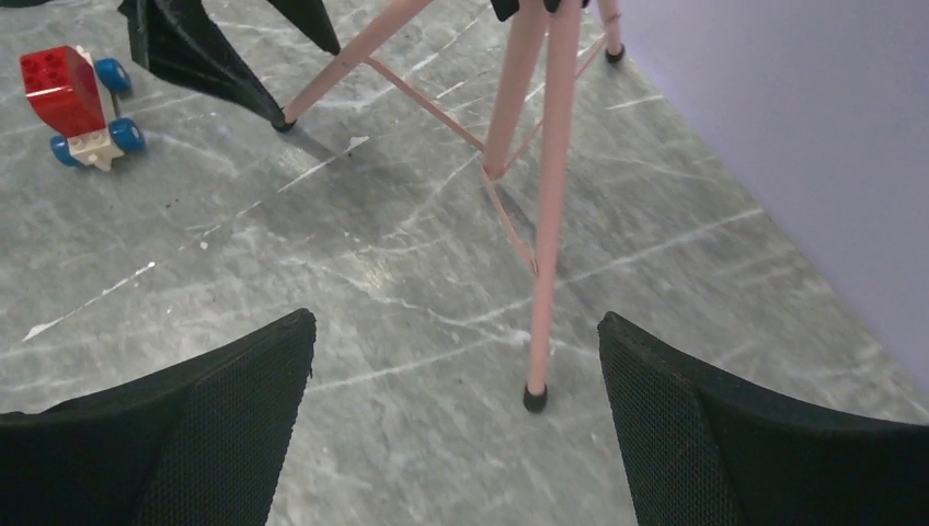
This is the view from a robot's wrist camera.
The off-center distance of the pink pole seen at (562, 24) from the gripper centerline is 4.2 cm right.
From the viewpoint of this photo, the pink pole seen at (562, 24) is 19.5 cm away.
